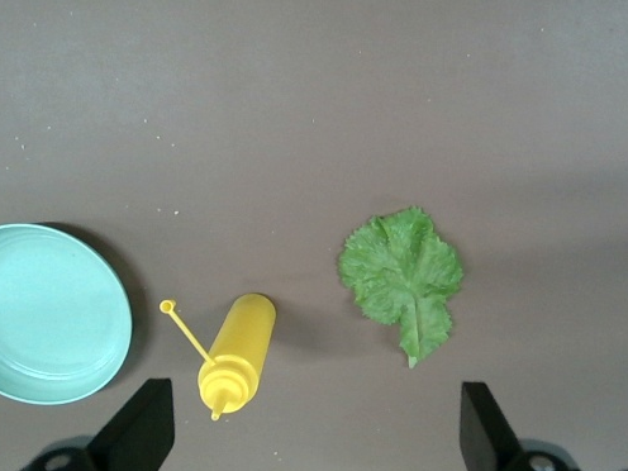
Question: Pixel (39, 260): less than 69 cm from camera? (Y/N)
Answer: Y.

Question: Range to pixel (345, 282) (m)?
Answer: Roughly 0.513 m.

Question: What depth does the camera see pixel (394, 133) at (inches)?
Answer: Roughly 18.6 in.

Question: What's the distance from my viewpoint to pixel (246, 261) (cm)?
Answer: Roughly 51.9 cm.

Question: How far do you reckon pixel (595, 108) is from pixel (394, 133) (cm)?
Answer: Roughly 19.7 cm.

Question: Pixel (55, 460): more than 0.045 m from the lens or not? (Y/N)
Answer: Y.

